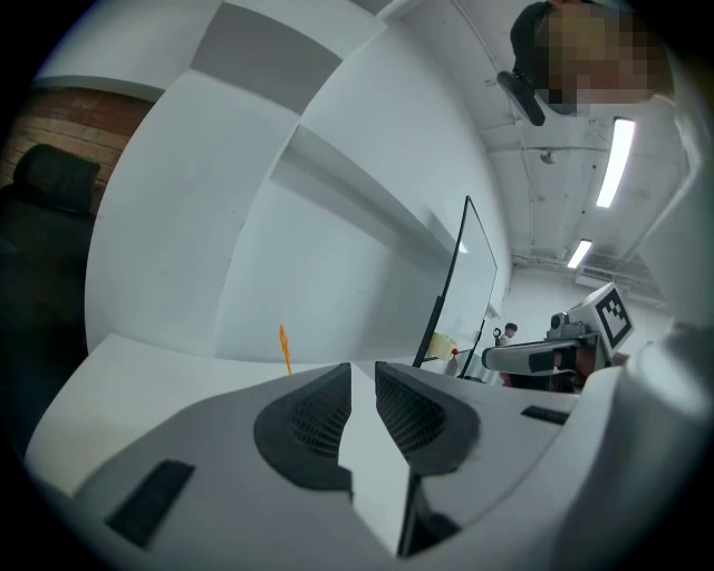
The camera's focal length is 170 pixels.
the surface at column 380, row 195 distance to camera (centimetres) = 67.5
the surface at column 318, row 354 distance from viewpoint (centimetres) = 75.7
camera-to-surface at column 471, row 143 distance (centimetres) = 109.0
the surface at column 455, row 154 camera range (centimetres) = 93.4
the surface at column 356, row 148 camera depth (centimetres) = 50.5
greater camera distance (the surface at column 443, row 177, the surface at column 379, row 365) = surface at column 443, row 177
real distance the surface at column 379, row 365 to the surface at column 380, row 195 (centimetres) = 72.5
